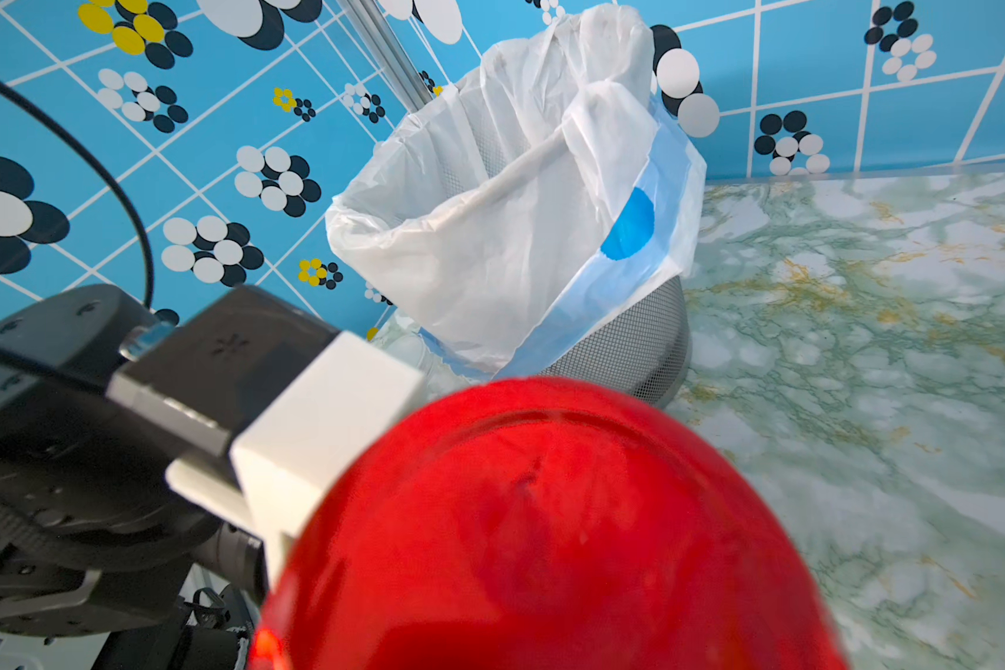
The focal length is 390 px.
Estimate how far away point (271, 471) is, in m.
0.065
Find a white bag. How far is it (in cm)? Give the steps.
Location: (471, 222)
Opposite edges: (388, 297), (661, 108)
Apparent size = √((661 − 388)² + (297 − 108)²) = 332 px
Real size ≈ 17.5 cm
Depth = focal length × real size / apparent size = 390 × 17.5 / 332 = 20.6 cm
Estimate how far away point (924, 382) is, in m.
0.300
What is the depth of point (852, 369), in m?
0.328
